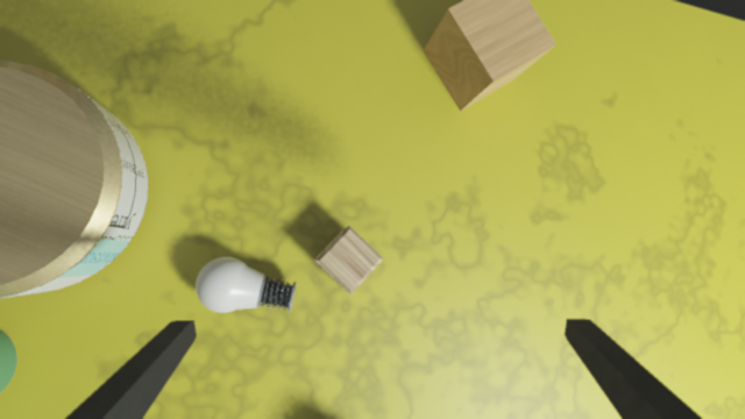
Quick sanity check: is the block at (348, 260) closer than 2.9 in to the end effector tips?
yes
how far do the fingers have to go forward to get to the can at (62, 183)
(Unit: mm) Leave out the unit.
35
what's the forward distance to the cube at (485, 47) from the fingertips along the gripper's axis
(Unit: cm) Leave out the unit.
8.6
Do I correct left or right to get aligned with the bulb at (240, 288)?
left
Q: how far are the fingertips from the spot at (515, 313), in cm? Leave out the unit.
11.3
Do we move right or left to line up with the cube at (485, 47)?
right
